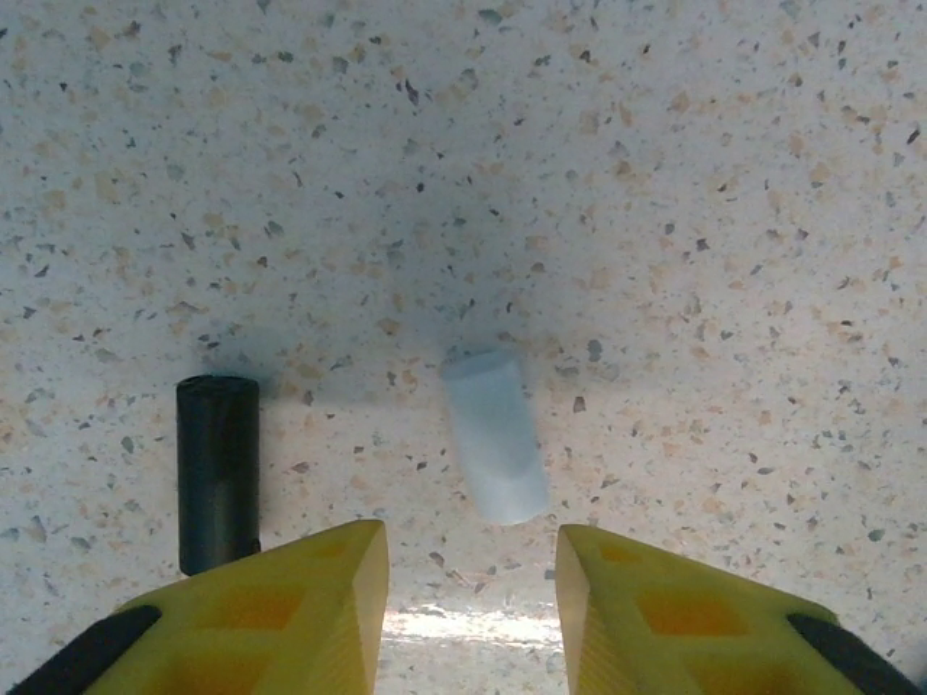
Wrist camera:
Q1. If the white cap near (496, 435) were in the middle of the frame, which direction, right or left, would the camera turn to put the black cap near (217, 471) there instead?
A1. left

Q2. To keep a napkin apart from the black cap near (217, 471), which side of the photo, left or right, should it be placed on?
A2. right

